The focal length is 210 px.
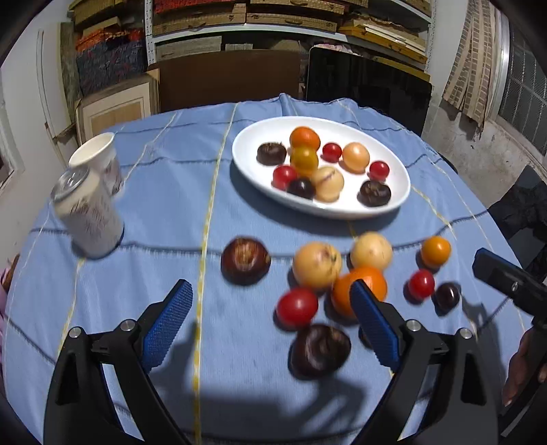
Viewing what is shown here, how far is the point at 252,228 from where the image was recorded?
217mm

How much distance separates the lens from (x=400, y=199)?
21.2 centimetres

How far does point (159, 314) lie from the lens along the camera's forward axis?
0.253 ft

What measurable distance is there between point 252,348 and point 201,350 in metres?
0.041

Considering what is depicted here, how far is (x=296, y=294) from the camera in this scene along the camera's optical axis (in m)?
0.145

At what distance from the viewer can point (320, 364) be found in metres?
0.117

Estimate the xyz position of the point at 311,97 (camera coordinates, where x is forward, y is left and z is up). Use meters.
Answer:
(1.050, -0.238, 0.750)

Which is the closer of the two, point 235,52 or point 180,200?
point 180,200

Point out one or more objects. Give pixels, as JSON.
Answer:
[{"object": "plate", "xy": [246, 168]}]

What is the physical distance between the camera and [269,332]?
0.491ft

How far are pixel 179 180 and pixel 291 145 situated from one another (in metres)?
0.166

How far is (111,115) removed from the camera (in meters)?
0.863

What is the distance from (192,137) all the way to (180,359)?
36.7 cm

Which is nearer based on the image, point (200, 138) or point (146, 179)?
point (146, 179)

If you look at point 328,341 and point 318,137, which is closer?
point 328,341

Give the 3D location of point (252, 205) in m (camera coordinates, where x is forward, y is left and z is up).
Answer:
(0.240, 0.021, 0.023)

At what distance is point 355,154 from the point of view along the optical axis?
0.280m

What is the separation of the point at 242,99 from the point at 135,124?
0.812 metres
